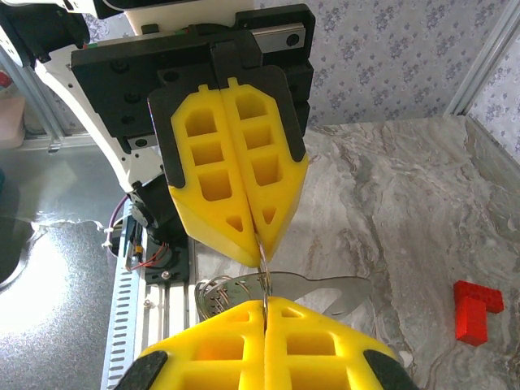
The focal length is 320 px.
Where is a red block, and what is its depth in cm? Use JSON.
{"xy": [472, 327], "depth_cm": 45.3}
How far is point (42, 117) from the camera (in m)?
0.679
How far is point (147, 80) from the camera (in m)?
0.128
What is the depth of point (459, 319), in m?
0.477
